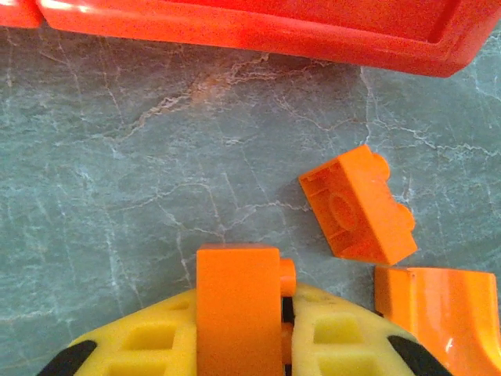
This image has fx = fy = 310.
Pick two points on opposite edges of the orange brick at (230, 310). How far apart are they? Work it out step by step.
Physical size ≈ 2.4 cm
Edges: (196, 310), (293, 310)
Size in pixels = 293 - 196 = 97 px
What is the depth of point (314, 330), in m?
0.069
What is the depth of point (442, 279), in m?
0.105
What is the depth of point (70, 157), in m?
0.097
